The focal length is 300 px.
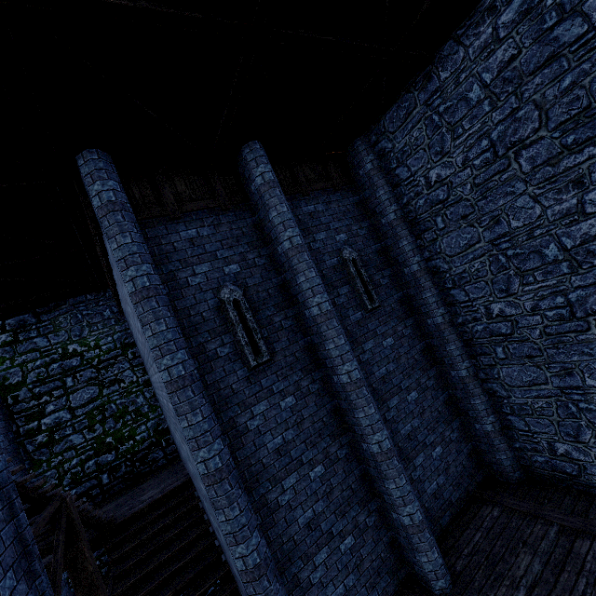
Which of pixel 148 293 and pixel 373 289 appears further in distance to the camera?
pixel 373 289

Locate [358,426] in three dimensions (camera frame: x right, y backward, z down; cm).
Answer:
(126, -614, 264)

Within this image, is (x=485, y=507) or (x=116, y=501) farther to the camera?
(x=116, y=501)

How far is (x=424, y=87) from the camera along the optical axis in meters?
6.61

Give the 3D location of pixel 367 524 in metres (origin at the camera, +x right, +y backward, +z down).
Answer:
(1.45, -6.23, 4.74)

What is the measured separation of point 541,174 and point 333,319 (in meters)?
4.66

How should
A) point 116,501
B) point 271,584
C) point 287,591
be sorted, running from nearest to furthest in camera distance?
point 271,584 < point 287,591 < point 116,501

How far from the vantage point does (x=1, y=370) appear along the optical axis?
9.62 metres

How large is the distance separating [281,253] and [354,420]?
151 inches

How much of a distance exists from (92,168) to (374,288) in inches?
256

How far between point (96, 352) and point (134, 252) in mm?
8218

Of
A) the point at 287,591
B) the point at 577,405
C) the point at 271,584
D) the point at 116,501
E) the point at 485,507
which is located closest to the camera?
the point at 271,584

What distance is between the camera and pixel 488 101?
18.9ft

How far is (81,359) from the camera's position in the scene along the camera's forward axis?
10.6 metres

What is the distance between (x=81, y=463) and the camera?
992cm

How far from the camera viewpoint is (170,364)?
4570 mm

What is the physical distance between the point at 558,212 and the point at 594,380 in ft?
10.9

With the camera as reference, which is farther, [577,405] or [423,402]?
[423,402]

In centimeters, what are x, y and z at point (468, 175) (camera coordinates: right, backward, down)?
(370, -645, -265)

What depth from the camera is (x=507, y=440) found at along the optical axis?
7.61m

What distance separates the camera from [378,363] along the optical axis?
24.3 ft

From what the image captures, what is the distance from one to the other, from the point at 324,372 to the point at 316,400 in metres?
0.63

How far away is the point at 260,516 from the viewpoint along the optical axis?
5355 millimetres
